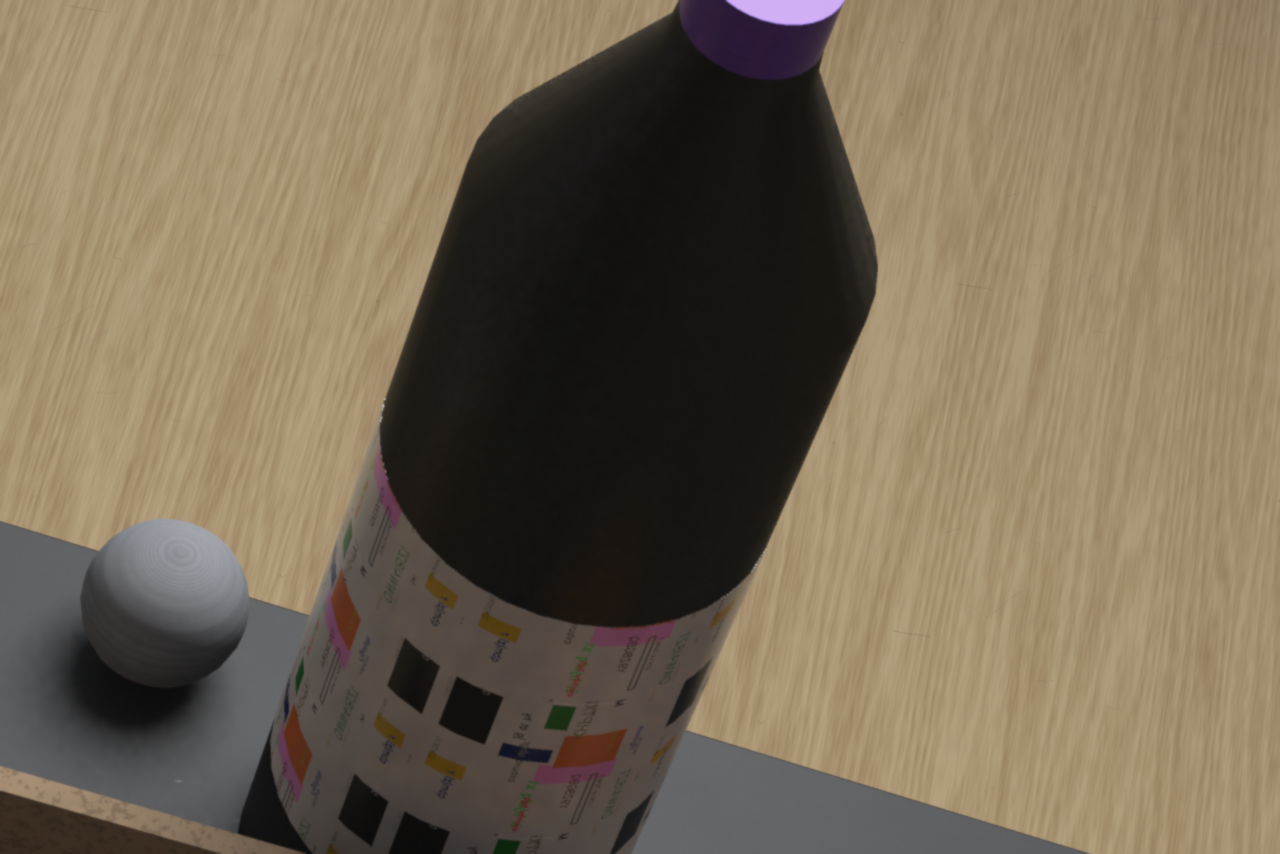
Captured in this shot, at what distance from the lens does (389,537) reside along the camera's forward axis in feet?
3.908

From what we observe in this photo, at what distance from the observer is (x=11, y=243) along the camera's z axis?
7.708ft

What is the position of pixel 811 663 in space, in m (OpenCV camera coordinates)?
(0.071, 0.098, 2.316)

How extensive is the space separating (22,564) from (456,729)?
178 mm

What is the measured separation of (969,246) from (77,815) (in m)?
1.316

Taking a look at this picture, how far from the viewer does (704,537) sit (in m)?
1.161

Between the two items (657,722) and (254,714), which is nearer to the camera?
(657,722)

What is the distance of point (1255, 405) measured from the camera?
2474 millimetres

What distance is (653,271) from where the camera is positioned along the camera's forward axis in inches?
43.67

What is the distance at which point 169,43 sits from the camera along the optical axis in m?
2.445

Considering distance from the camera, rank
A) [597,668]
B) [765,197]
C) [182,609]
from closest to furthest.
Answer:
[765,197], [597,668], [182,609]

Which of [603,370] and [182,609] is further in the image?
[182,609]

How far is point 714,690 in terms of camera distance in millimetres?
2294

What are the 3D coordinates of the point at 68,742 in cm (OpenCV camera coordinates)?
(-13.4, 7.4, 131.7)

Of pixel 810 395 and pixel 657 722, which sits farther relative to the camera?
pixel 657 722

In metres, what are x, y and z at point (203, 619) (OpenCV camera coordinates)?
(-0.102, 0.045, 1.308)

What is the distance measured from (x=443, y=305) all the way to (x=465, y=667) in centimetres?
8.9

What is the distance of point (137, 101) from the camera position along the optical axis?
241.8cm

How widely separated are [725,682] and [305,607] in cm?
17.6

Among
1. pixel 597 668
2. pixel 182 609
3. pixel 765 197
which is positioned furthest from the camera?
pixel 182 609

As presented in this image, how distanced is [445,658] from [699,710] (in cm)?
109.4

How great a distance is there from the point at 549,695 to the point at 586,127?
142mm

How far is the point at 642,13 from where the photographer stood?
8.302ft
